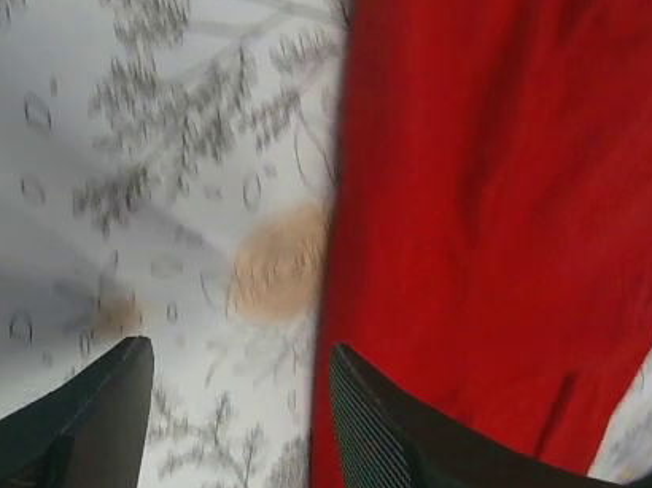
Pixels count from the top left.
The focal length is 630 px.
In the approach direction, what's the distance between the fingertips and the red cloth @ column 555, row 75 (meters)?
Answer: approx. 0.089 meters
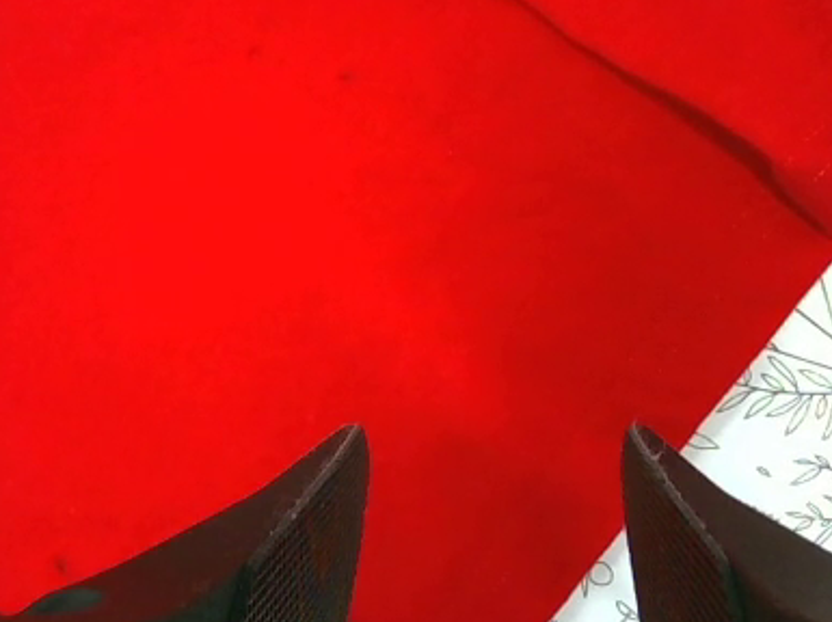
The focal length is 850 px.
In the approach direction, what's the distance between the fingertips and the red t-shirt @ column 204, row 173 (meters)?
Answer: approx. 0.087 meters
